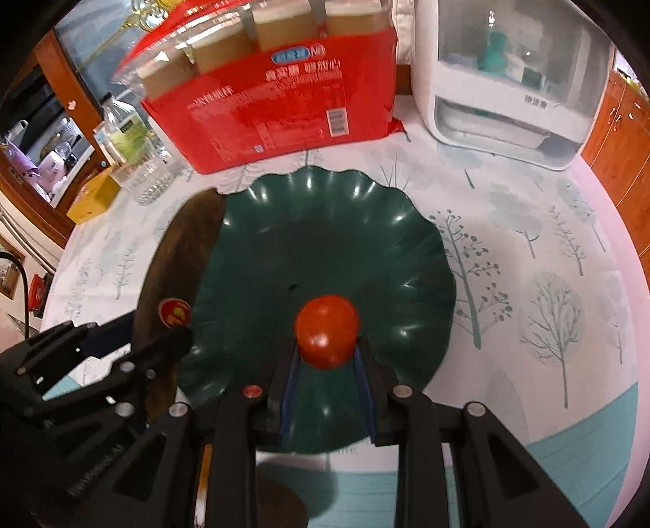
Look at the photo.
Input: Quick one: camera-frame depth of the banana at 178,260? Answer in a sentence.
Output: Along the camera's viewing axis, the banana at 178,260 is 11.8 centimetres out.
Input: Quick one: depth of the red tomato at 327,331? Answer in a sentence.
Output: Along the camera's viewing axis, the red tomato at 327,331 is 11.1 centimetres out.
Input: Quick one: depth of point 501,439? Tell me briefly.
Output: Along the camera's viewing axis, point 501,439 is 5.0 centimetres out.
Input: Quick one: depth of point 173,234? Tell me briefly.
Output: Along the camera's viewing axis, point 173,234 is 11.4 centimetres out.
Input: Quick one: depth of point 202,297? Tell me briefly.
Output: Along the camera's viewing axis, point 202,297 is 20.3 centimetres out.
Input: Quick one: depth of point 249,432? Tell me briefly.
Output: Along the camera's viewing axis, point 249,432 is 6.2 centimetres out.
